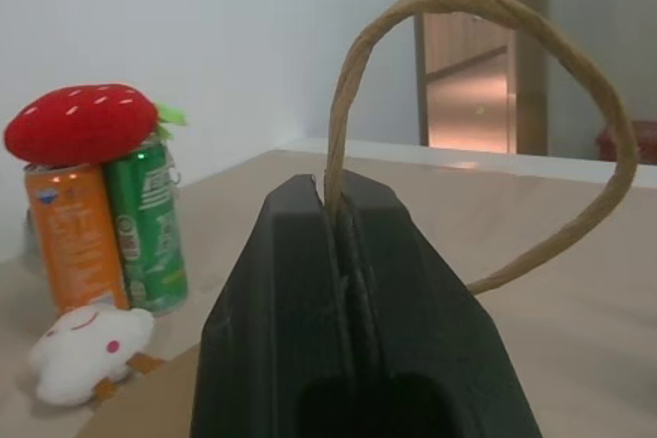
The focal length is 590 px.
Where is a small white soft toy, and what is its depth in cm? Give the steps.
Pixel: (92, 342)
Edge pixels: (39, 380), (146, 312)
Size in the image = √((146 − 39)² + (380 − 312)²) = 127 px
True size ≈ 7.9 cm
Distance = focal length × true size ÷ size in the image = 590 × 7.9 ÷ 127 = 36.7 cm
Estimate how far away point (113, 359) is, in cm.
37.7
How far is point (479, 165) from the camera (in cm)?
78.4
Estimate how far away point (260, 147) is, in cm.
90.3
